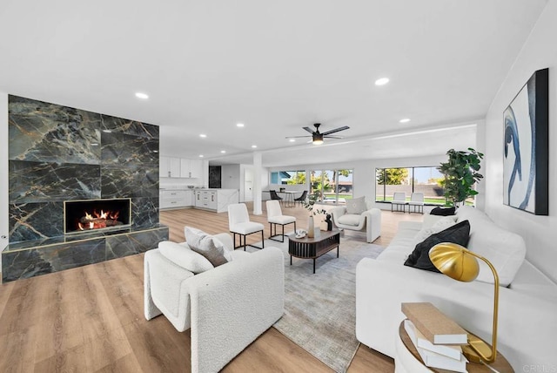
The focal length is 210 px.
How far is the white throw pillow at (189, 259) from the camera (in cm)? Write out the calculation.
Edges: (161, 241), (206, 271)
Real size ≈ 36.5 cm
Apparent size = sqrt((206 - 161)^2 + (271 - 241)^2) = 54 px
Depth = focal length * real size / apparent size = 210 * 36.5 / 54 = 141.9 cm
